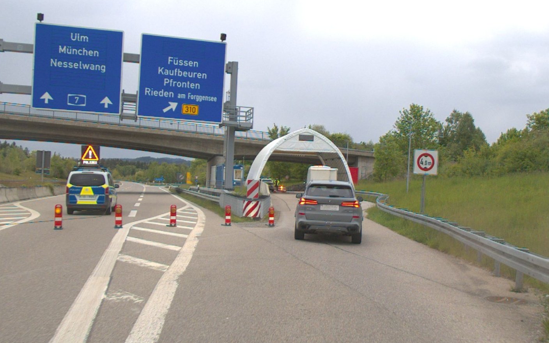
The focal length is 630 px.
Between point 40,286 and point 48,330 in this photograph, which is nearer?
point 48,330

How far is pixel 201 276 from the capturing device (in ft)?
34.2

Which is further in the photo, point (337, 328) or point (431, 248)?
point (431, 248)

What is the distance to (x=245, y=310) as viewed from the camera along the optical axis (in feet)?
25.2

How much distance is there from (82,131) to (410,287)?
225ft

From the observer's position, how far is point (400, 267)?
13.1m

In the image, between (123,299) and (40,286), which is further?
(40,286)

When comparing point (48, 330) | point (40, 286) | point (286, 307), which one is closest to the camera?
point (48, 330)

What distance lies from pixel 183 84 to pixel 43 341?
115ft

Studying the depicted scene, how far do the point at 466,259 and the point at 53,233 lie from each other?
37.5 feet

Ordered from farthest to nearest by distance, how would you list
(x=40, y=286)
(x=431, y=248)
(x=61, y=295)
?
(x=431, y=248)
(x=40, y=286)
(x=61, y=295)

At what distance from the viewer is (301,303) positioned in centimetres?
812

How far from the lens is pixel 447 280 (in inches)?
448

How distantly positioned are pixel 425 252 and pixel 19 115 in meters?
63.8

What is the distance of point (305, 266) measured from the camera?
12.0m

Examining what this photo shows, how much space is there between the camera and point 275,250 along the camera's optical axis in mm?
14930

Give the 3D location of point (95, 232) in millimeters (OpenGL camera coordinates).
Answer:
(-5331, -1728, -18843)

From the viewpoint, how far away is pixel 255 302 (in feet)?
26.8

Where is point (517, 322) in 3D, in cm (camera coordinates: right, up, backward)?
(297, -176, -763)

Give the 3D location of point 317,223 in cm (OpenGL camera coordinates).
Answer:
(118, -136, -1731)

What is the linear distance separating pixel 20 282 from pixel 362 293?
5110 millimetres

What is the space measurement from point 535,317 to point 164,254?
7890 mm

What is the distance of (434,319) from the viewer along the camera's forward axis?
7.37 m
